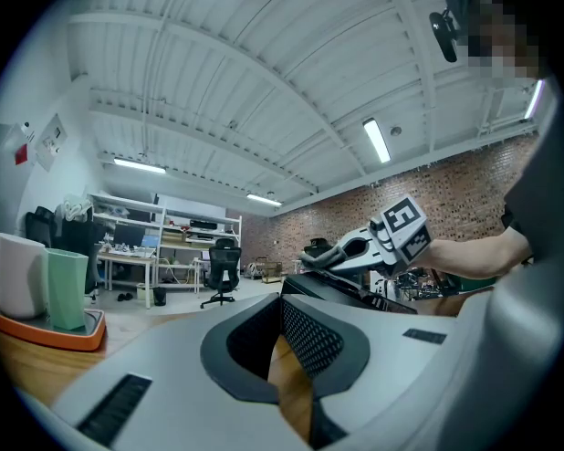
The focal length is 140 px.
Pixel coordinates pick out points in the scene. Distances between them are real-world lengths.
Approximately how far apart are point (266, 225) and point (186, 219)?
133.48 inches

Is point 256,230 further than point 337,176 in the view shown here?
Yes

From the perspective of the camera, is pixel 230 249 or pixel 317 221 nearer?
pixel 230 249

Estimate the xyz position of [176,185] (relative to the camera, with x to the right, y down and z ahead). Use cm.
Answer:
(-307.9, -116.3, 337.6)

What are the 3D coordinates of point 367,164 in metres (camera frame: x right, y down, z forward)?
(2.217, -1.587, 3.073)

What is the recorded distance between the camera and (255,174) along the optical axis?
3.629 metres

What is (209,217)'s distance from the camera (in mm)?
3413

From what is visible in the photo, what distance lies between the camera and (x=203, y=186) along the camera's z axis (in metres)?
3.845

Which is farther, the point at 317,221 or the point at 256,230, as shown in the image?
the point at 256,230

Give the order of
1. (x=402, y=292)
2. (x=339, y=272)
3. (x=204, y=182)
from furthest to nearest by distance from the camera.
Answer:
(x=204, y=182) → (x=402, y=292) → (x=339, y=272)

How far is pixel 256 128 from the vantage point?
2.127 meters

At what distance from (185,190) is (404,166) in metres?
6.029

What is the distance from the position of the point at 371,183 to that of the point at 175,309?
16.408 feet

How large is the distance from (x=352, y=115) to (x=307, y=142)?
3.296 feet

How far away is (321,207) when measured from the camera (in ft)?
14.053

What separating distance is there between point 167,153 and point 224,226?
2515 mm

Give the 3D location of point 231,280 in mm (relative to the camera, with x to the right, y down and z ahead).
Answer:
(-807, 881, 2035)

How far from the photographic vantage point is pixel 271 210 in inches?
224.65

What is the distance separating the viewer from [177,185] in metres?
3.389

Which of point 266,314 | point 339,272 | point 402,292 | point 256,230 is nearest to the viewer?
point 266,314

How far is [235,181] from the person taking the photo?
3.876 metres

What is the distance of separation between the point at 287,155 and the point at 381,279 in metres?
3.097

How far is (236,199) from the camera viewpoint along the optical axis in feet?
15.321
